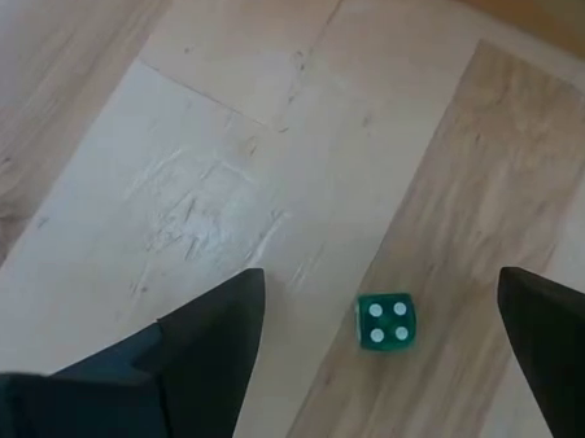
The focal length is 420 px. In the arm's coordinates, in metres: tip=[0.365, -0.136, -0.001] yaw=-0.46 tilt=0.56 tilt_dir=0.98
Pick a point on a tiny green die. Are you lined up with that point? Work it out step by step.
Tiny green die: pixel (384, 322)
Where the gripper would land: (383, 283)
Error right in the picture: about -0.002 m
Error up in the picture: about -0.010 m
Picture right, in the arm's axes = (cos(yaw), sin(yaw)) = (cos(-0.46), sin(-0.46)) = (0.896, -0.444)
Picture up, in the arm's axes = (-sin(yaw), cos(yaw)) = (0.444, 0.896)
Move = error right * picture right + error up * picture up = -0.002 * (0.896, -0.444) + (-0.010) * (0.444, 0.896) = (-0.006, -0.008) m
Target = tip + move = (0.365, -0.136) + (-0.006, -0.008) = (0.359, -0.144) m
Length of the move = sqrt((-0.006)^2 + (-0.008)^2) = 0.010 m
Lined up (within 0.02 m)? 0.010 < 0.02, so yes
